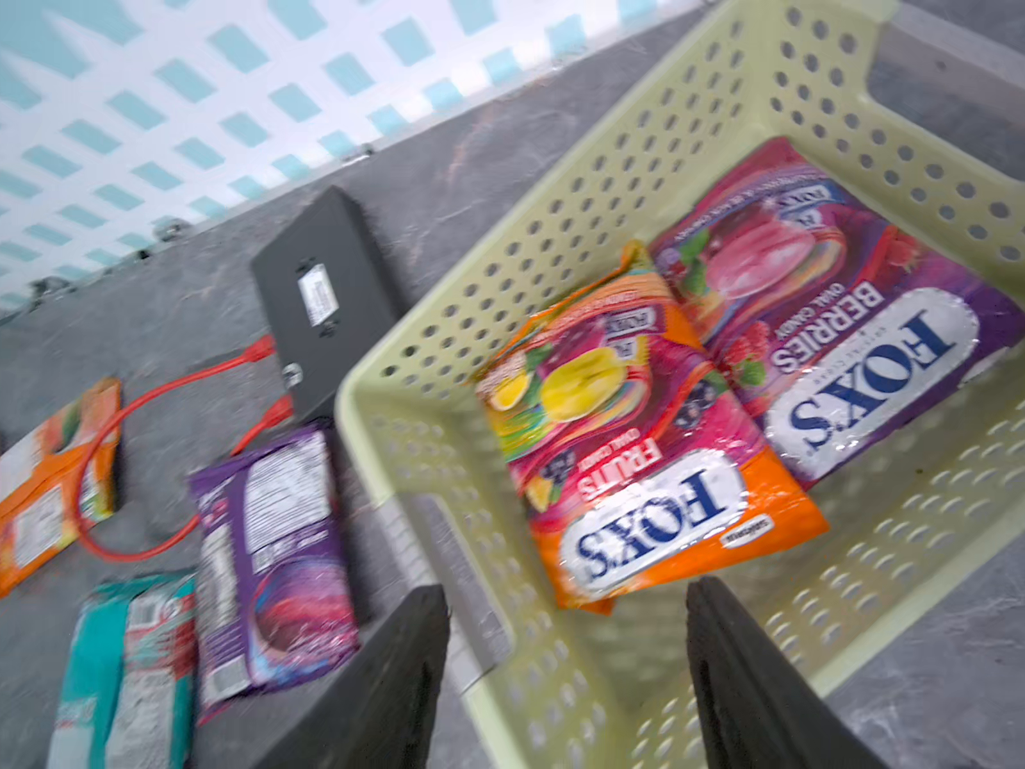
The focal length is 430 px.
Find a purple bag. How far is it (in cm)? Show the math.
Location: (277, 626)
Endpoints: (242, 455), (280, 688)
Size in the image = √((280 − 242)² + (688 − 455)²) = 236 px
Physical size ≈ 15.5 cm
Depth = focal length × physical size / size in the image = 430 × 15.5 / 236 = 28.2 cm
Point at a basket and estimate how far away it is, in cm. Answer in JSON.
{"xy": [884, 562], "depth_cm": 15.9}
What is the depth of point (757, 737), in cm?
6.6
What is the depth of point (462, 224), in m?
0.337
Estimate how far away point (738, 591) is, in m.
0.213
